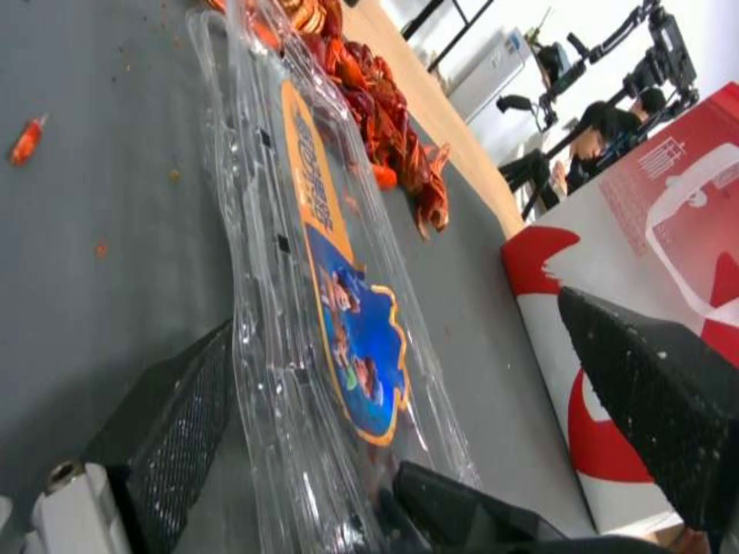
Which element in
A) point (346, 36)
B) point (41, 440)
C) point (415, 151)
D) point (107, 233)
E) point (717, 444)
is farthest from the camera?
point (346, 36)

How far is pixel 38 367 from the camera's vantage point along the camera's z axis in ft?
0.308

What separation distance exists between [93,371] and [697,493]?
0.471ft

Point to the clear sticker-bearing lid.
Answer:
(339, 307)

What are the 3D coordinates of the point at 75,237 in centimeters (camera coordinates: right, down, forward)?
(-8.9, -1.0, 11.2)

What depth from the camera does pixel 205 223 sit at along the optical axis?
15.4 centimetres

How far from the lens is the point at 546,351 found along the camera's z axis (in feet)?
1.518

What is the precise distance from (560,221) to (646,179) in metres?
0.097

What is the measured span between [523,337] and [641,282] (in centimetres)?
13.4

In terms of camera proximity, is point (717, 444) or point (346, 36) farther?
point (346, 36)

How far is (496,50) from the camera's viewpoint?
10.008ft

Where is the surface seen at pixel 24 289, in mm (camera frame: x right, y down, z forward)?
(-91, 2, 98)

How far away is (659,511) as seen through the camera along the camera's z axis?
1.156ft

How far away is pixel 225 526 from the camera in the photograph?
0.113 meters

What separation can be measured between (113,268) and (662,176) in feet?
1.696

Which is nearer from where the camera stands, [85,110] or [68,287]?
[68,287]

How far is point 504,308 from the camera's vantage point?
0.460 metres

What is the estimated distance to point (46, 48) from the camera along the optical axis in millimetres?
130
